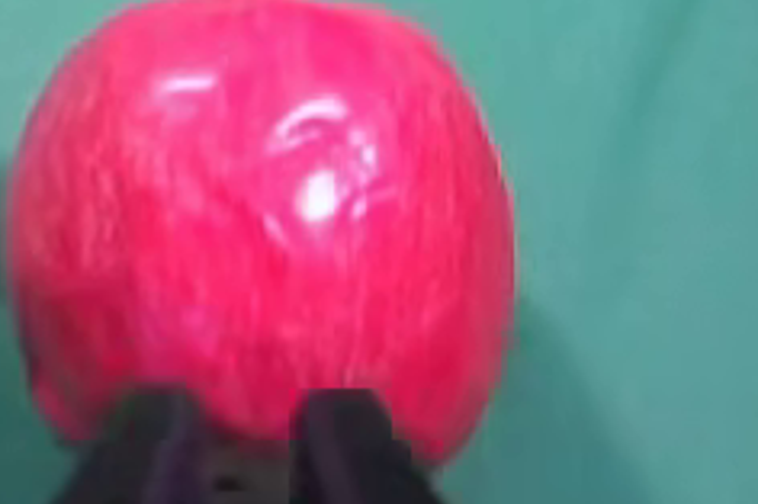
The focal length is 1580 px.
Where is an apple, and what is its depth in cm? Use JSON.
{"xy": [261, 216], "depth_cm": 20.2}
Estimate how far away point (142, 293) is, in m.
0.204
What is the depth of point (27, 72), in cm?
29.0
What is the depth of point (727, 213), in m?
0.287
